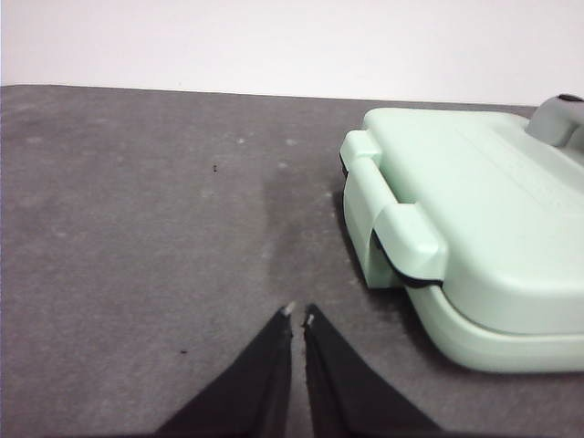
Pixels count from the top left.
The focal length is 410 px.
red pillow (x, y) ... not in view
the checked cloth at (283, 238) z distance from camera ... no checked cloth in view
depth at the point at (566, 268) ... 20.3 centimeters
